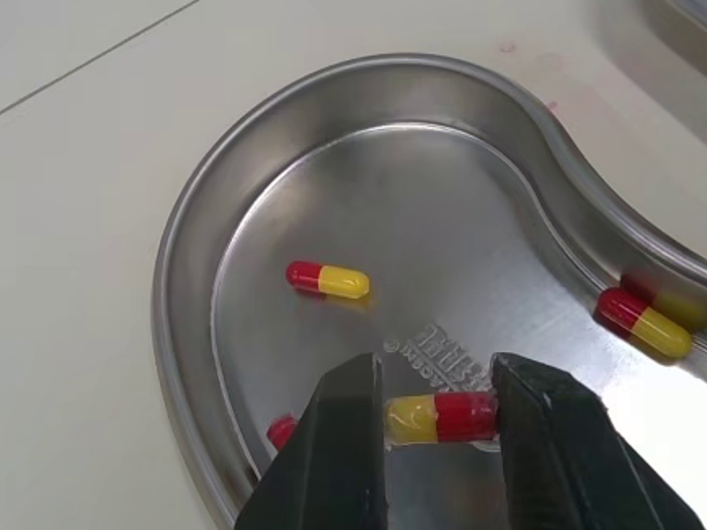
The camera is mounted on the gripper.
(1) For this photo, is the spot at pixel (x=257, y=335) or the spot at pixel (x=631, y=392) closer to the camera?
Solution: spot at pixel (x=631, y=392)
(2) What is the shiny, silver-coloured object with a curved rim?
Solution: A metal kidney dish
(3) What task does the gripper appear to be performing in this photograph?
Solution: Picking up capsules
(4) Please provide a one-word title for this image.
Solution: Capsules
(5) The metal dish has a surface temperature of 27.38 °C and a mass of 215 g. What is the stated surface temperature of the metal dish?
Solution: 27.38 °C
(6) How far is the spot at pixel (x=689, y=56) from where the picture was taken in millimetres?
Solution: 181
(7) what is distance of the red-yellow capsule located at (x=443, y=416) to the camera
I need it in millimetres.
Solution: 103
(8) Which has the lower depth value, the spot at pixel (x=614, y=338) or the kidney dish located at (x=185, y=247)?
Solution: spot at pixel (x=614, y=338)
